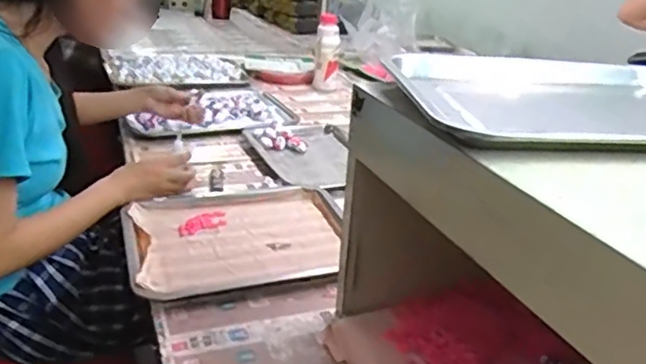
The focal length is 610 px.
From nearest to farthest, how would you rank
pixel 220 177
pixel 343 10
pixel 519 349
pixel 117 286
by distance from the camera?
pixel 519 349 → pixel 117 286 → pixel 220 177 → pixel 343 10

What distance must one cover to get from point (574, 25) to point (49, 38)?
211.0cm

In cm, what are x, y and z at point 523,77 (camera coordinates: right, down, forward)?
(22.4, -11.7, 66.9)

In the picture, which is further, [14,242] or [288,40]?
[288,40]

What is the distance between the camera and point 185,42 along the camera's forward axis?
228.5cm

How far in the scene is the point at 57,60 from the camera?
3.341ft

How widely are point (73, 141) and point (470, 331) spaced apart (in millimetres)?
883

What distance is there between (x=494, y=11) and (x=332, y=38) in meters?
1.017

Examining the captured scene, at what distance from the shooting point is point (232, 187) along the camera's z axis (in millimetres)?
1037

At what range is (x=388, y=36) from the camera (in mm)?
1829

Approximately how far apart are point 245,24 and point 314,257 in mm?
2068

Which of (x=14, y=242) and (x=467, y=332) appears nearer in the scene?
(x=467, y=332)

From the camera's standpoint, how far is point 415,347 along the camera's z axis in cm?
63.7

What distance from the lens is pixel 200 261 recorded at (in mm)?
828

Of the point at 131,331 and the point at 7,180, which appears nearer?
the point at 7,180

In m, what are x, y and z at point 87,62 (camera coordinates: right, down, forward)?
(-0.928, -0.473, 2.487)

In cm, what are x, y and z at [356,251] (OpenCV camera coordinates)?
(3.7, 7.6, 66.1)

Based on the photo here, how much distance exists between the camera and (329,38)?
1.588 metres

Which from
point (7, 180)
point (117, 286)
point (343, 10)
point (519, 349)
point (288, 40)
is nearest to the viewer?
point (519, 349)

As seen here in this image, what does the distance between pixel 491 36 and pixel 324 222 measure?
1.783 meters

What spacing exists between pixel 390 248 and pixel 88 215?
47.6 cm

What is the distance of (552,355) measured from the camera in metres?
0.624

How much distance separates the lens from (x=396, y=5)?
5.727 feet
